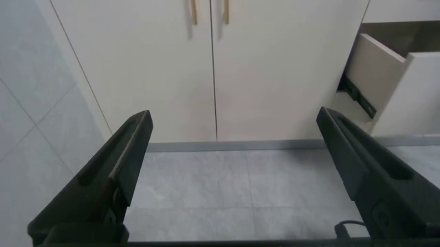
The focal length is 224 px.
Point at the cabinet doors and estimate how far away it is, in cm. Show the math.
Position in the image: (206, 61)
Endpoints: (83, 71), (213, 68)
Size in pixels = √((213 - 83)² + (71 - 68)²) = 130 px
True size ≈ 39.0 cm
Distance from the camera = focal length · true size / size in pixels = 224 · 39.0 / 130 = 67.2 cm
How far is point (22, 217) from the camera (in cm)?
49.5
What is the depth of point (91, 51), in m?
0.625
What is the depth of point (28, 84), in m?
0.518
